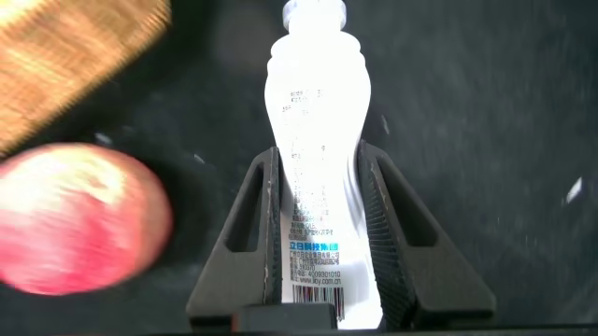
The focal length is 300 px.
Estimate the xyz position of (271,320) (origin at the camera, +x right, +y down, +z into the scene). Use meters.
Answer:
(-0.004, 0.031, 0.061)

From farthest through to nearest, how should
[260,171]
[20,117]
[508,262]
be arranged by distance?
1. [508,262]
2. [20,117]
3. [260,171]

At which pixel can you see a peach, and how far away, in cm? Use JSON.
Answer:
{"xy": [80, 219], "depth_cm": 11.4}

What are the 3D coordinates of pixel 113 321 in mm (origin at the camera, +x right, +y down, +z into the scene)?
(-98, 84, 162)

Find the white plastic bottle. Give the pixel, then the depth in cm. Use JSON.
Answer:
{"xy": [316, 140], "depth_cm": 10.8}

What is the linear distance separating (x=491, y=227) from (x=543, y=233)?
0.040 m

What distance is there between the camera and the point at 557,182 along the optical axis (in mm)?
213

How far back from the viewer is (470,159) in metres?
0.206

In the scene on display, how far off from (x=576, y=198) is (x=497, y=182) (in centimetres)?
6.3

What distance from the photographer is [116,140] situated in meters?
0.176

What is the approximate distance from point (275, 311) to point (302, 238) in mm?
48

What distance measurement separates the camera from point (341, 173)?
0.109m

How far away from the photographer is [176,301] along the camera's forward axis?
0.168 m

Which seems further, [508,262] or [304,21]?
[508,262]

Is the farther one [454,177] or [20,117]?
[454,177]

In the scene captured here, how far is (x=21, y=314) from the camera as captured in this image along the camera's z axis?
16.0 cm

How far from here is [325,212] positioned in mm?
108

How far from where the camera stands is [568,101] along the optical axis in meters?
0.224

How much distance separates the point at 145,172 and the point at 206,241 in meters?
0.053
